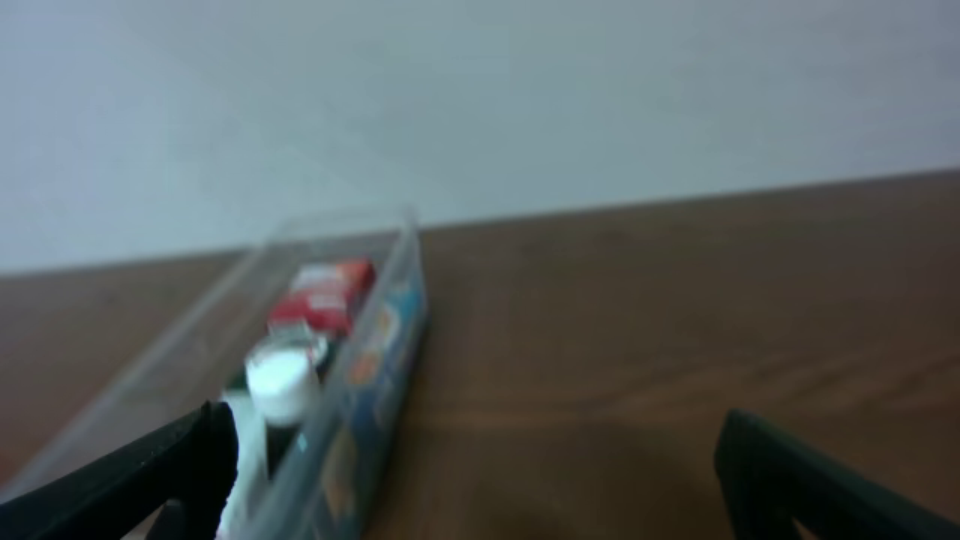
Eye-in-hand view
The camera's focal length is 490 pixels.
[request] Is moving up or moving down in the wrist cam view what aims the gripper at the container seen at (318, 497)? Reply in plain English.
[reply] To aim directly at the container, the end effector must shift, in its own camera frame, down.
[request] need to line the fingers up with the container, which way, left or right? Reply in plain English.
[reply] The container lies to the gripper's left.
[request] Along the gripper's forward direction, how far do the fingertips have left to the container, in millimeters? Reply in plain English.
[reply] The along-axis distance from the fingertips to the container works out to 86 millimeters.
